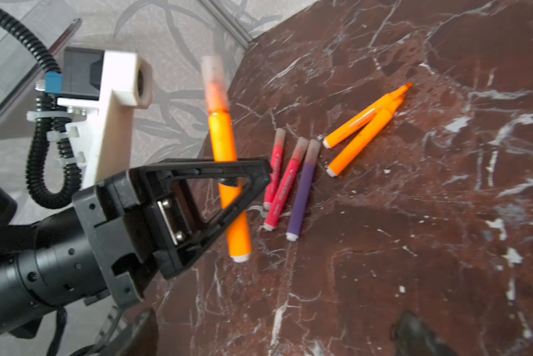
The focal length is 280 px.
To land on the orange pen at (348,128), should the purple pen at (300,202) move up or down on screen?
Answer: up
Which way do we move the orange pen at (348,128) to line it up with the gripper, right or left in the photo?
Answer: left
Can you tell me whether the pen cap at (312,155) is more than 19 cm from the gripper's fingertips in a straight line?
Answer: yes
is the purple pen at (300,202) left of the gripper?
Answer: no
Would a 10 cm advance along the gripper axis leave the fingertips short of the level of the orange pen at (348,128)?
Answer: yes
